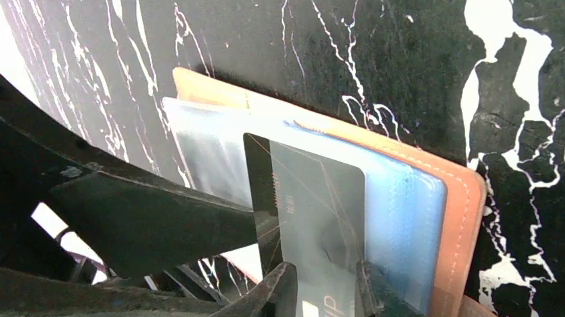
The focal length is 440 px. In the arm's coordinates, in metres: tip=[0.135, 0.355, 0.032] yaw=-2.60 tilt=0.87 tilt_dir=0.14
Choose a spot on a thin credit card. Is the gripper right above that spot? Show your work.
Thin credit card: at (308, 188)
Where the gripper would land: (339, 262)
Error right in the picture: about -0.014 m
Error up in the picture: about 0.024 m
Picture right, in the arm's axes = (cos(yaw), sin(yaw)) = (cos(-2.60), sin(-2.60)) = (-0.857, -0.516)
Picture up, in the arm's axes = (-sin(yaw), cos(yaw)) = (0.516, -0.857)
Move = error right * picture right + error up * picture up = -0.014 * (-0.857, -0.516) + 0.024 * (0.516, -0.857) = (0.024, -0.013) m
New position = tip + move = (0.135, 0.355) + (0.024, -0.013) = (0.159, 0.342) m
Length of the move = sqrt(0.024^2 + (-0.013)^2) = 0.027 m
Lined up (within 0.02 m)? 0.027 >= 0.02, so no
